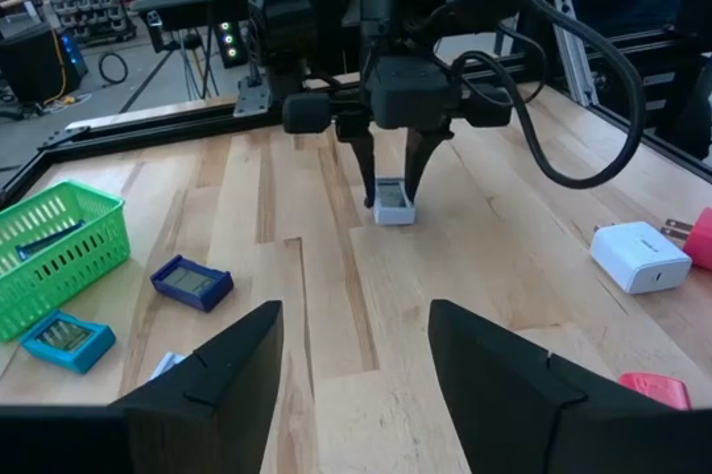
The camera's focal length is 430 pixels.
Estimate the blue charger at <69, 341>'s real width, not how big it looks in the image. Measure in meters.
Looks like 0.037 m.
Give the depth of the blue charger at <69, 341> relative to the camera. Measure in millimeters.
About 313 mm from the camera.
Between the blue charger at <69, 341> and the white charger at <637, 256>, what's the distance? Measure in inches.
It comes to 15.8 in.
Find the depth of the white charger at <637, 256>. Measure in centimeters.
Somewhere near 27.8 cm.
